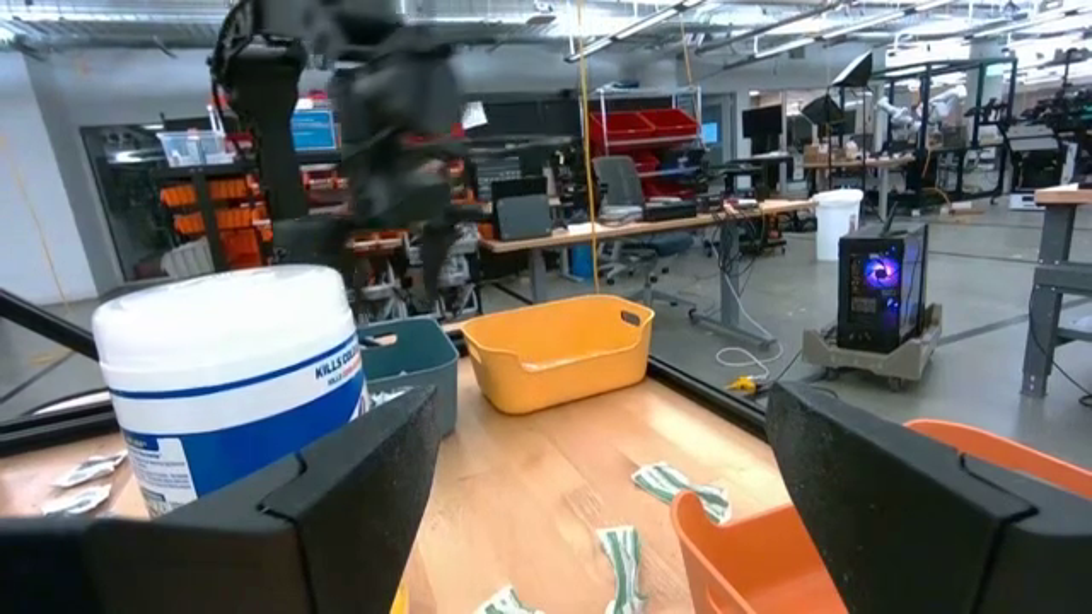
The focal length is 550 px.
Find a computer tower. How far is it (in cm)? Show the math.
Position in the image: (881, 258)
Opposite edges: (880, 352), (883, 234)
Size in pixels = √((883 − 880)² + (352 − 234)²) = 118 px
Real size ≈ 50.7 cm
Depth = focal length × real size / size in pixels = 550 × 50.7 / 118 = 236.3 cm
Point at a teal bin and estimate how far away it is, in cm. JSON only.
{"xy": [406, 348], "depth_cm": 68.5}
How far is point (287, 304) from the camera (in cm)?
22.6
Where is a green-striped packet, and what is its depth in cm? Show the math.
Position in the image: (661, 480)
Opposite edges: (638, 471), (730, 511)
Size in pixels = √((730 − 638)² + (511 − 471)²) = 100 px
Real size ≈ 8.0 cm
Depth = focal length × real size / size in pixels = 550 × 8.0 / 100 = 44.0 cm
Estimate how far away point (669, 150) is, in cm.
508.8
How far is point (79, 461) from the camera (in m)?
0.57
